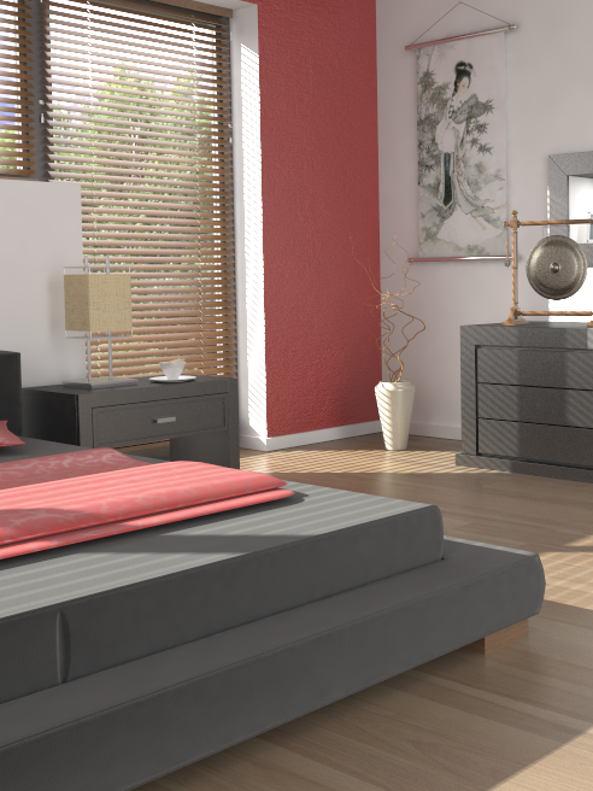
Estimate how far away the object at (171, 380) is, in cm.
419.6
